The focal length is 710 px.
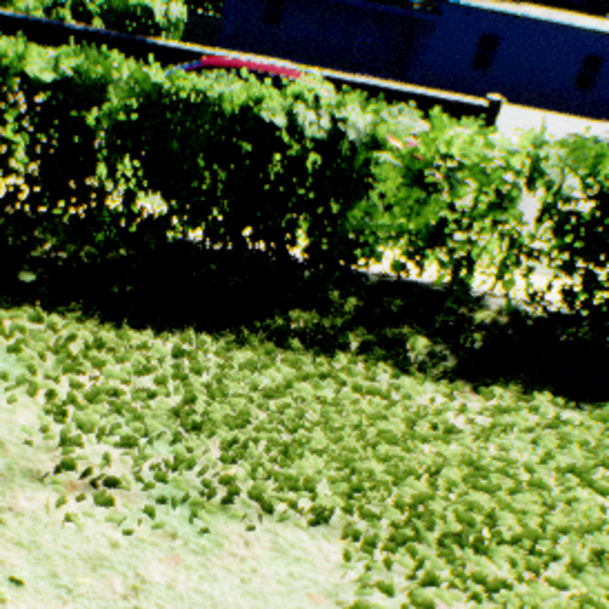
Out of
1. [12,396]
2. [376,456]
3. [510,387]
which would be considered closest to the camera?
[12,396]

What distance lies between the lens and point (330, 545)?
12.8 feet

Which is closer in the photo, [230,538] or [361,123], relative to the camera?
[230,538]

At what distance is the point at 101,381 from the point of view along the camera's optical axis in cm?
501

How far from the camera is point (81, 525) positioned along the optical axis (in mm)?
3482

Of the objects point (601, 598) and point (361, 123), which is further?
point (361, 123)

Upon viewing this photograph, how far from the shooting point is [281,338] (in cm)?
622

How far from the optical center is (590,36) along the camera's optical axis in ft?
123

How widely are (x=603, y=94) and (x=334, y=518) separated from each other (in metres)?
38.5

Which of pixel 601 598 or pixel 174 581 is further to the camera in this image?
pixel 601 598

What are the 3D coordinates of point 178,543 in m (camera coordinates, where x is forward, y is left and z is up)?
(3.60, 0.68, -1.28)

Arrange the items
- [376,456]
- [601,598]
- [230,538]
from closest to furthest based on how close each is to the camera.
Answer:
[230,538] < [601,598] < [376,456]

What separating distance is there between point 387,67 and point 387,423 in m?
39.3

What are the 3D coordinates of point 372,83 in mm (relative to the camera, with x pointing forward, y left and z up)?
(22804, -1773, 6175)

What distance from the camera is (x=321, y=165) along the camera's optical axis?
7303 mm

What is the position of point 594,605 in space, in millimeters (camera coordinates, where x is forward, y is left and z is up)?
(3892, -1574, -1665)

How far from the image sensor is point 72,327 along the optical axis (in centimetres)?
553

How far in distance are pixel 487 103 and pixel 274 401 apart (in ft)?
65.0

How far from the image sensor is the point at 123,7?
73.1 feet

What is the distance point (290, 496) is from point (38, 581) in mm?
1578

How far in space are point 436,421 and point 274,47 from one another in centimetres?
3867

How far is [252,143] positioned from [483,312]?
3.16m

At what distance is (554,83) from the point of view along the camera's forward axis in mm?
38149
